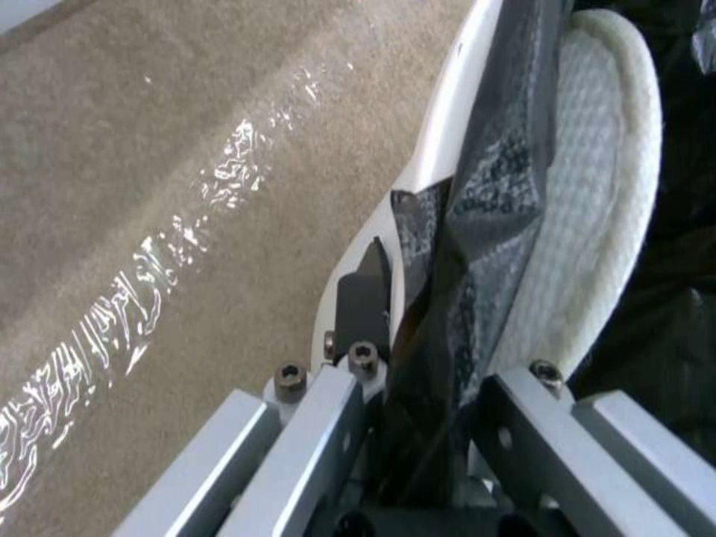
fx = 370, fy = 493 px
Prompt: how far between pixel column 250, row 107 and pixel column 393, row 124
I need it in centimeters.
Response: Approximately 18.0 cm

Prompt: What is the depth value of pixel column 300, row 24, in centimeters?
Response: Approximately 43.9 cm

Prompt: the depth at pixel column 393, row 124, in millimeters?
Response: Approximately 467 mm

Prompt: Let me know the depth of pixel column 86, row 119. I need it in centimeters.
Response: Approximately 31.2 cm

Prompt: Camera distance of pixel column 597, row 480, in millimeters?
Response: Approximately 64 mm

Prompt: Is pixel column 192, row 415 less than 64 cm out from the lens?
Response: Yes

